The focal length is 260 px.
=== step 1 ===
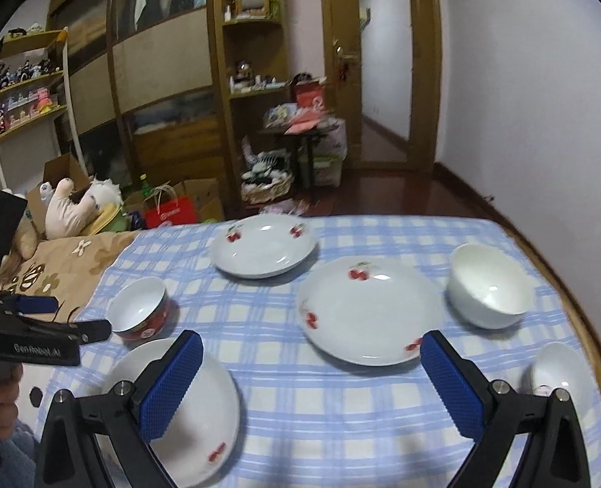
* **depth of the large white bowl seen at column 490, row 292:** 30.4 cm
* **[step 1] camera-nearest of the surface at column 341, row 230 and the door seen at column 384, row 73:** the surface at column 341, row 230
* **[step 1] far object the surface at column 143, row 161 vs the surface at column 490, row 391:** the surface at column 143, row 161
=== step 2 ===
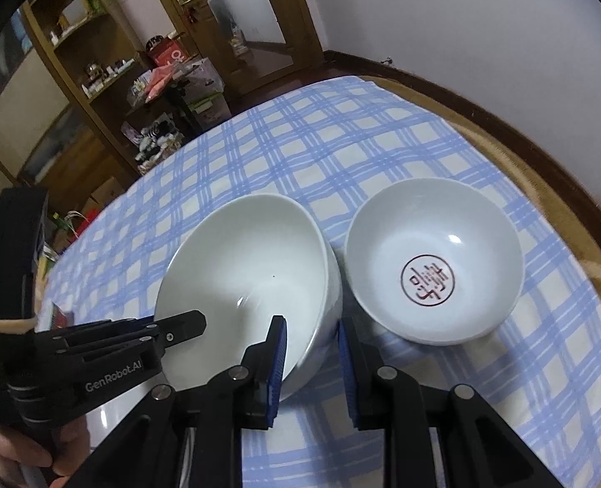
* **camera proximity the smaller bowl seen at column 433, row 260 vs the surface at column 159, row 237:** the smaller bowl seen at column 433, row 260
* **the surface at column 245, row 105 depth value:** 159.9 cm
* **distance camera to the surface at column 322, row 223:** 22.5 cm
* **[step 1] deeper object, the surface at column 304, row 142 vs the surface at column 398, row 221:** the surface at column 304, row 142
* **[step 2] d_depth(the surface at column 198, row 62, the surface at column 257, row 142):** 80.8 cm
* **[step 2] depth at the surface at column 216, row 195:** 30.2 cm
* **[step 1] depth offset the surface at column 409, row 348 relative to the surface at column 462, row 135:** -125.1 cm
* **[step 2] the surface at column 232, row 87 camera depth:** 165.0 cm
